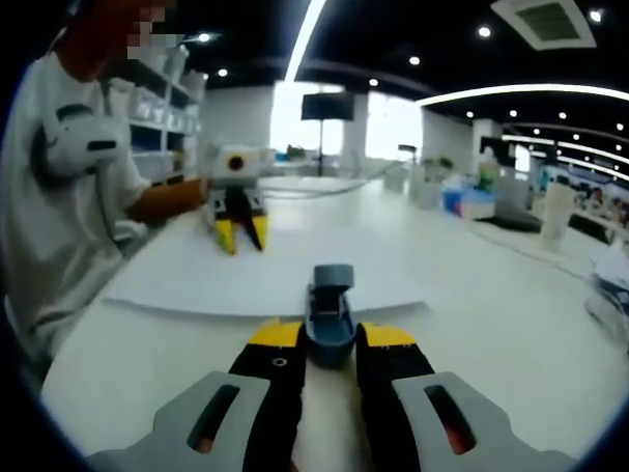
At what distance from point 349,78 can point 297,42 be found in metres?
1.96

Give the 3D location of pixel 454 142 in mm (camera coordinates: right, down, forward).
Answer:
(3517, -2335, 4371)

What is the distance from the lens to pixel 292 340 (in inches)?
3.40

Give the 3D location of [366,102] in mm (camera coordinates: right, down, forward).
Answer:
(1072, -2844, 3968)

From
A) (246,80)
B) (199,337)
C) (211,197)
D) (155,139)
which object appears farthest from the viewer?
(246,80)

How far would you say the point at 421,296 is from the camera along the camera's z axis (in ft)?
0.57

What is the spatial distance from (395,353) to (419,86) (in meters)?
4.93

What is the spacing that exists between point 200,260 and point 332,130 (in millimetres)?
4423

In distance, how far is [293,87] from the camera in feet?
12.18

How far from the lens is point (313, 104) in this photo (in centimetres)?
205.7

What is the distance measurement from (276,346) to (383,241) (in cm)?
24.9

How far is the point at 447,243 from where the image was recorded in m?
0.29

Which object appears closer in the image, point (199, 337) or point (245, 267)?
point (199, 337)

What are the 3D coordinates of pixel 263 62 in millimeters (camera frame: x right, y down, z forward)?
(-970, -3045, 2942)

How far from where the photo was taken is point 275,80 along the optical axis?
358.9cm

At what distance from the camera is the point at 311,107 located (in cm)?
207.0

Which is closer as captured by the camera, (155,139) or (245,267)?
(245,267)

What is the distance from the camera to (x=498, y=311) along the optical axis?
0.14m

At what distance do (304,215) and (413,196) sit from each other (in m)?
0.33

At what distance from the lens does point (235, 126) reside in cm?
377.9

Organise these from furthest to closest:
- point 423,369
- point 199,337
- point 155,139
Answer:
1. point 155,139
2. point 199,337
3. point 423,369

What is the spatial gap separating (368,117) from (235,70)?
2927mm

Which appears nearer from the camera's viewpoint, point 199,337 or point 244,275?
point 199,337
